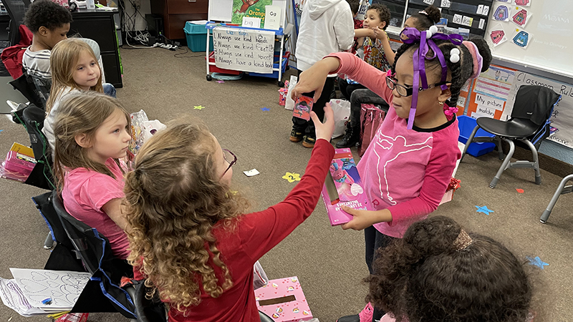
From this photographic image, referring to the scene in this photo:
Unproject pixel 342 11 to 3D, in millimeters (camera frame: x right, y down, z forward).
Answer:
(413, -1115, 3062)

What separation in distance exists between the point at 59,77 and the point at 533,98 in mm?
3089

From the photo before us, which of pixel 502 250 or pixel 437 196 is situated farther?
pixel 437 196

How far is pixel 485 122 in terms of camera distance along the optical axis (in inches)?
122

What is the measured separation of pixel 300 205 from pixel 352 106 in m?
2.52

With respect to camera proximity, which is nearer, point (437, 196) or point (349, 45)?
point (437, 196)

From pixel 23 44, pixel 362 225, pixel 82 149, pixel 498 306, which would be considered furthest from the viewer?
pixel 23 44

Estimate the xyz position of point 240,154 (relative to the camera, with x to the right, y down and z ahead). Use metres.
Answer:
(-0.36, -0.05, 3.23)

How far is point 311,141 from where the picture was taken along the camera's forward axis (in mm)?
3391

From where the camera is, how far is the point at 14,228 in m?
2.31

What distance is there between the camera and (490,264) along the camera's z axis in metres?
0.73

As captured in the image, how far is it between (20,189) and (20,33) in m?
1.21

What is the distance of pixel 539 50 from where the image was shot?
3084mm

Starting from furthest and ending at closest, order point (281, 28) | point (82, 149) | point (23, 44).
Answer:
1. point (281, 28)
2. point (23, 44)
3. point (82, 149)

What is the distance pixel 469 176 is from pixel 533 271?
2557 millimetres

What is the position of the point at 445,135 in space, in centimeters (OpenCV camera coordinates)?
(47, -8, 122)

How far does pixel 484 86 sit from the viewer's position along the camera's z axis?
3510 millimetres

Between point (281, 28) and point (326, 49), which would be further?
point (281, 28)

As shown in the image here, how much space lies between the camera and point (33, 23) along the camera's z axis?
2508 mm

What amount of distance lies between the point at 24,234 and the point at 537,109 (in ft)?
11.2

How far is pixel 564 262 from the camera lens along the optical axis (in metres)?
2.29

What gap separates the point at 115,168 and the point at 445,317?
4.28 ft

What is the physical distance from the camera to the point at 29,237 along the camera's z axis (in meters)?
2.25
